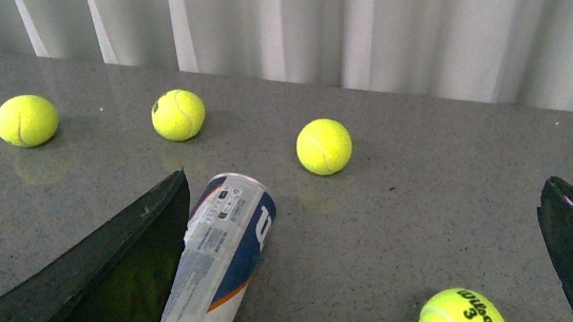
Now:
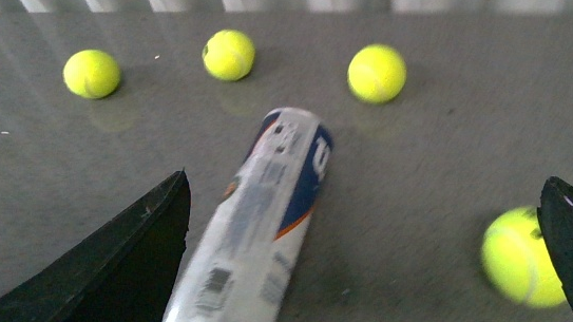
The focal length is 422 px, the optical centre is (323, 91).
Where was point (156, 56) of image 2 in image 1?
[100, 108]
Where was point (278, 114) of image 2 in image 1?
[223, 179]
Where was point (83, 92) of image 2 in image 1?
[13, 139]
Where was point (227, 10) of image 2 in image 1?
[181, 69]
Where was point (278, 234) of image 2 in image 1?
[211, 306]
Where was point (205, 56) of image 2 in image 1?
[153, 113]
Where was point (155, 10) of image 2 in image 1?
[106, 61]
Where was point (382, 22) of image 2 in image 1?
[332, 97]
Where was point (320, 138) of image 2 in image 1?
[263, 207]
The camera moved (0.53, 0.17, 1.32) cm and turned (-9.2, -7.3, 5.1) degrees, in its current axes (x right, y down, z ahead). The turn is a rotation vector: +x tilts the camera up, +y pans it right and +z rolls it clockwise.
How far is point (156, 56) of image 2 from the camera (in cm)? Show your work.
Match in image 1: (100, 108)
Lens distortion: small
Without the rotation = (100, 108) rotated by (9.2, 7.3, -5.1) degrees = (164, 57)
Shift in x = 164 - 156 = 8 px, too small to triangulate
Depth ≈ 64.6 cm
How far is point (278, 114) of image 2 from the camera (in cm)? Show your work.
Match in image 1: (223, 179)
Lens distortion: small
Without the rotation = (223, 179) rotated by (9.2, 7.3, -5.1) degrees = (285, 115)
Shift in x = 285 - 278 = 7 px, too small to triangulate
Depth ≈ 40.0 cm
